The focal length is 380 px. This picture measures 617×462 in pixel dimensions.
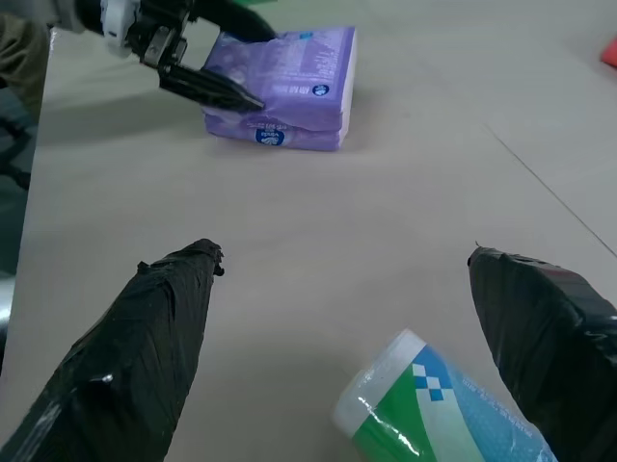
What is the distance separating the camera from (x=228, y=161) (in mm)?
273

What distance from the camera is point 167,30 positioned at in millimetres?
264

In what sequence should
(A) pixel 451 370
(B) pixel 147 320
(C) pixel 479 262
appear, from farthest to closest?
(A) pixel 451 370 → (C) pixel 479 262 → (B) pixel 147 320

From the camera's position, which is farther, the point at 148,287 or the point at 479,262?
the point at 479,262

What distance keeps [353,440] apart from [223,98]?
22.7 centimetres

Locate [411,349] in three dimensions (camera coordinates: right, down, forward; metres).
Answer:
(0.044, 0.048, 0.154)

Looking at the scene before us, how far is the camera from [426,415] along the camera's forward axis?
14.0 centimetres

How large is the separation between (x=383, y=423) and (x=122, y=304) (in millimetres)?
114

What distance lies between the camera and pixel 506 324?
84 mm

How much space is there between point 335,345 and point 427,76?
0.263m

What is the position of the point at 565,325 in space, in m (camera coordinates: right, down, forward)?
(0.045, 0.016, 0.064)

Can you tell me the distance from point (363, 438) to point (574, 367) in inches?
3.97

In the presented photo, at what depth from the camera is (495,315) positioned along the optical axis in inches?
3.51

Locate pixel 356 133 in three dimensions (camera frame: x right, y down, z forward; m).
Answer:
(0.040, -0.074, 0.289)

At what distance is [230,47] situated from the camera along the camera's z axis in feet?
0.975

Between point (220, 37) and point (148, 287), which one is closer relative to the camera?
point (148, 287)

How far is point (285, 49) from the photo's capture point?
29.0cm

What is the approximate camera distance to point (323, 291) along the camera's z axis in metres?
0.208

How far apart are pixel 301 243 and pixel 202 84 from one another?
5.33 inches

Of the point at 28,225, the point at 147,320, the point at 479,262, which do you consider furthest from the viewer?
the point at 28,225

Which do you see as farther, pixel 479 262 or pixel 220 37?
pixel 220 37

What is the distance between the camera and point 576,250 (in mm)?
226

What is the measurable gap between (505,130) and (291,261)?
0.659ft
